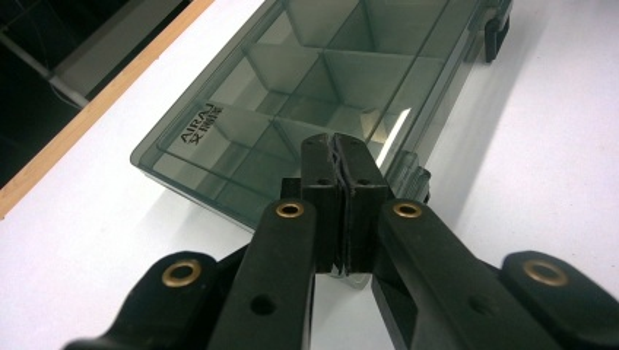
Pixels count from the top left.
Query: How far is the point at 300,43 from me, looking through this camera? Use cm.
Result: 23.3cm.
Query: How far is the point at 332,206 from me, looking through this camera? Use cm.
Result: 8.4cm.
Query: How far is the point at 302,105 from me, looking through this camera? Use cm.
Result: 16.9cm.
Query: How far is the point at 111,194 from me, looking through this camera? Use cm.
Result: 23.6cm.
